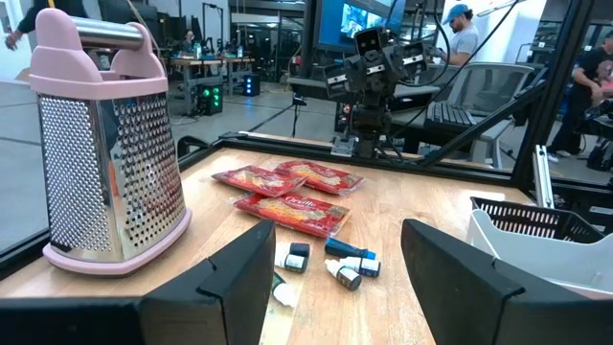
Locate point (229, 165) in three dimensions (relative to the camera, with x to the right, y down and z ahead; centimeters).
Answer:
(-17.5, -2.3, 68.4)

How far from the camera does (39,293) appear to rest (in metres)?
0.306

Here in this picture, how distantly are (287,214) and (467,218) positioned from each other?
0.322 meters

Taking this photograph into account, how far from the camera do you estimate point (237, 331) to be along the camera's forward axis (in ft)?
0.223

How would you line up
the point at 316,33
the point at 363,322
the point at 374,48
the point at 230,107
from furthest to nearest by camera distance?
1. the point at 230,107
2. the point at 316,33
3. the point at 374,48
4. the point at 363,322

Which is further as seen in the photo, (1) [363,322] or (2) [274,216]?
(2) [274,216]

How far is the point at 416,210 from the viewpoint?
560 millimetres

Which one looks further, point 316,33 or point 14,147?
point 14,147

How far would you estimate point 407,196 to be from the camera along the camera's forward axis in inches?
24.09

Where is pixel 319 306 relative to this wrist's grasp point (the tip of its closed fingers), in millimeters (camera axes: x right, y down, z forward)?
(1, 117, 215)

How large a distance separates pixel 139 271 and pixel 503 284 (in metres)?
0.377

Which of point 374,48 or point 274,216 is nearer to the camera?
point 274,216

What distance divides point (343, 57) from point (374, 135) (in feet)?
1.974

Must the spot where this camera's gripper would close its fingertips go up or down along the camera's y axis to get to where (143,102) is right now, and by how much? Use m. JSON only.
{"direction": "up", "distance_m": 0.096}

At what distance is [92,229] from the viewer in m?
0.309

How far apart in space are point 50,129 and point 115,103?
64 mm

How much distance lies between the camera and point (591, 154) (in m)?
3.649

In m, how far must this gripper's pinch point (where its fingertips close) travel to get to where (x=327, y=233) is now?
0.327

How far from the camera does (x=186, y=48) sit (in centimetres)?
440.4

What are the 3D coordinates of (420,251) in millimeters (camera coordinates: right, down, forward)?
(33, 22, 91)

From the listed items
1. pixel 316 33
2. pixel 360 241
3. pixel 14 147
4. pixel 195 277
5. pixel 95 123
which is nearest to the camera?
pixel 195 277

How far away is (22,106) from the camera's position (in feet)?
12.886

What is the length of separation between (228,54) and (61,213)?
485.0 centimetres

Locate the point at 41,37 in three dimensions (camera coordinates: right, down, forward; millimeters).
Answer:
(-226, -117, 260)

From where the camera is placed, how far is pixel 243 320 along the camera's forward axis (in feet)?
0.236

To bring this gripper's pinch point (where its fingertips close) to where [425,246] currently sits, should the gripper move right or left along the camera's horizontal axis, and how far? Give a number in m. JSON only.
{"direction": "right", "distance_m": 0.023}

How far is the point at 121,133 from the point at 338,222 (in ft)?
0.983
